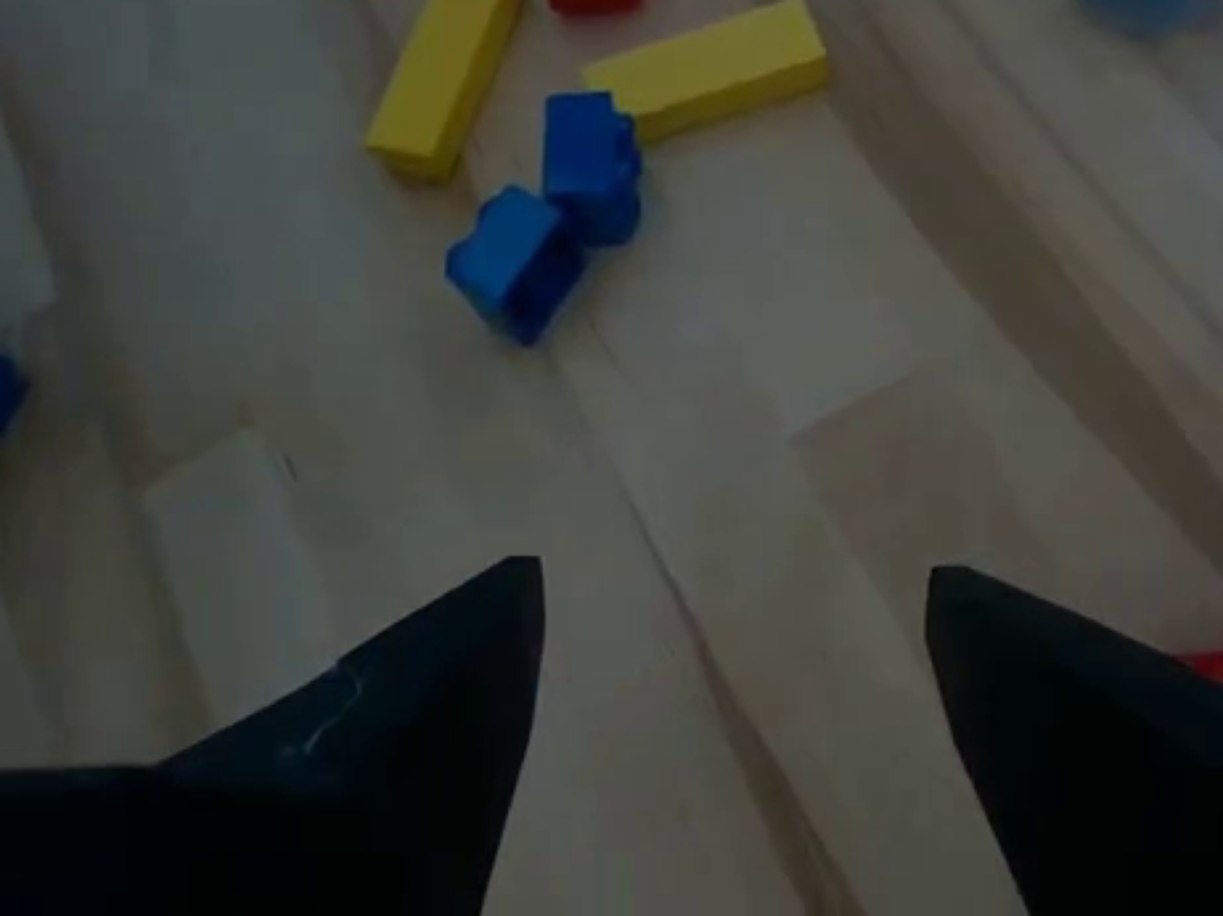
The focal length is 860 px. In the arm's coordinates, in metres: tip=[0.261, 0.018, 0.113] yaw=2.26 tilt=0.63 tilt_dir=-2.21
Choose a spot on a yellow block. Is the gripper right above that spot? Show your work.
Yellow block: pixel (453, 51)
Where the gripper would land: (785, 629)
Gap right in the image: about -0.098 m
Gap up in the image: about 0.178 m
Image right, in the arm's axes = (cos(yaw), sin(yaw)) = (cos(2.26), sin(2.26)) = (-0.636, 0.772)
Image up, in the arm's axes = (-sin(yaw), cos(yaw)) = (-0.772, -0.636)
Move = gap right * image right + gap up * image up = -0.098 * (-0.636, 0.772) + 0.178 * (-0.772, -0.636) = (-0.075, -0.189) m
New position = tip + move = (0.261, 0.018) + (-0.075, -0.189) = (0.186, -0.171) m
Length of the move = sqrt((-0.075)^2 + (-0.189)^2) = 0.203 m
Lined up (within 0.02 m)? 0.203 >= 0.02, so no
